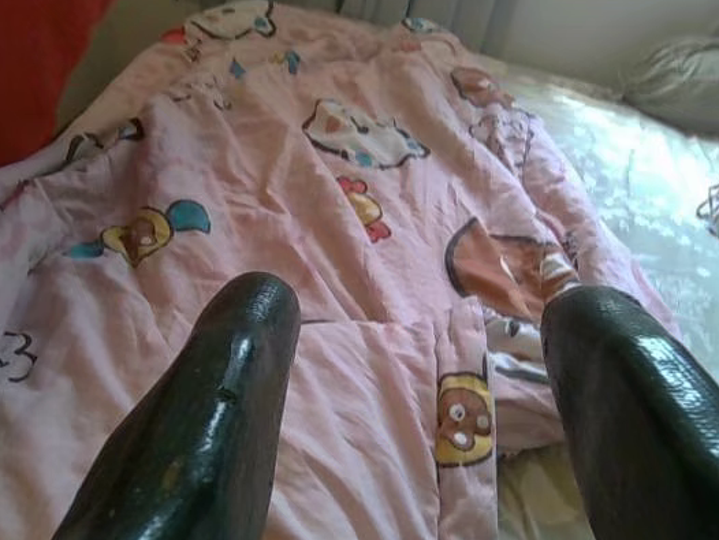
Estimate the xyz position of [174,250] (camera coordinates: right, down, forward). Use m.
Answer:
(-0.180, -0.018, 0.542)

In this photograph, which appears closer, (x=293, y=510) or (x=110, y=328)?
(x=293, y=510)

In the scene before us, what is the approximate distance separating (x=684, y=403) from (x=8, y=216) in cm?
58.2

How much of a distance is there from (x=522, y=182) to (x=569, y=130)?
1.205 ft

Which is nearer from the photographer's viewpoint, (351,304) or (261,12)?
(351,304)

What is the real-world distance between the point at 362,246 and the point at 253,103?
12.89 inches

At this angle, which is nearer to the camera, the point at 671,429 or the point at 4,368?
the point at 671,429

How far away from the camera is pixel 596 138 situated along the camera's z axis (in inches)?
44.43

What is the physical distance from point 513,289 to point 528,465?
20.7 cm

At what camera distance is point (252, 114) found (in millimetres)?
790

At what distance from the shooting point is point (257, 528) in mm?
80

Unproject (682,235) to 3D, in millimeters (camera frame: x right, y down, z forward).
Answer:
(533, -57, 892)

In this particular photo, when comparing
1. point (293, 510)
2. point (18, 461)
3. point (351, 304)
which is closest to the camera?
point (293, 510)

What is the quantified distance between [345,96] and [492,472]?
0.72 metres

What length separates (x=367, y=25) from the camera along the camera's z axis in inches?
49.32

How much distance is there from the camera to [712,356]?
26.31 inches

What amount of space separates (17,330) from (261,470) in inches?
17.93

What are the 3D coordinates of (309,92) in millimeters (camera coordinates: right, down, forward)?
(-84, -294, 922)

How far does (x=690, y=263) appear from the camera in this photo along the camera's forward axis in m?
0.83

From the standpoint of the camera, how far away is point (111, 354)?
446 mm

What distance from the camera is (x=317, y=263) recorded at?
0.59 metres

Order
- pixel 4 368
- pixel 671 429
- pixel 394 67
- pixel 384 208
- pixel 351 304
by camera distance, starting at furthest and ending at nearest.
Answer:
pixel 394 67, pixel 384 208, pixel 351 304, pixel 4 368, pixel 671 429

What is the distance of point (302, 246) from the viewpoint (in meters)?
0.60
